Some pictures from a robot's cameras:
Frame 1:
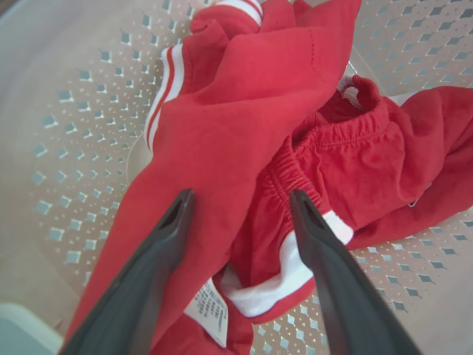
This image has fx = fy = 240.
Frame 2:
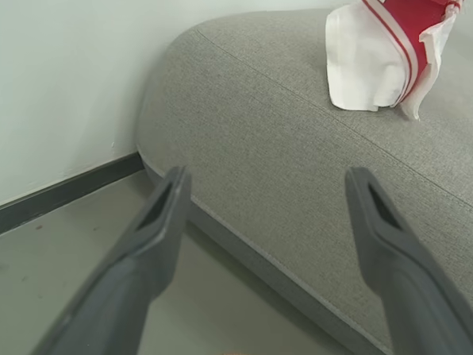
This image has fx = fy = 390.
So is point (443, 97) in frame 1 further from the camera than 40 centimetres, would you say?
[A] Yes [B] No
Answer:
[B]
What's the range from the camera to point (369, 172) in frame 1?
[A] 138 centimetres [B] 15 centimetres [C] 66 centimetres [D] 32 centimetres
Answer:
[B]
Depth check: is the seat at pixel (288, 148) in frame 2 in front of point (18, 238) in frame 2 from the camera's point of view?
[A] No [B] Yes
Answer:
[B]
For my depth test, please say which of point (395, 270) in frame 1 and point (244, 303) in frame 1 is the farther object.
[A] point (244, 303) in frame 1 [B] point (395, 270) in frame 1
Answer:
[B]
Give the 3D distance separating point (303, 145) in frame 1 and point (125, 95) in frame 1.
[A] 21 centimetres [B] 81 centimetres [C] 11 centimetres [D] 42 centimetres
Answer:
[C]
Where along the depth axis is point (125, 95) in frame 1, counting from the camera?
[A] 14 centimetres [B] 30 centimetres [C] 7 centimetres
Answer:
[A]
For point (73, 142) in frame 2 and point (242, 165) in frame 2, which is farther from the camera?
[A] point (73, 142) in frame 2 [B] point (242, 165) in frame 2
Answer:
[A]
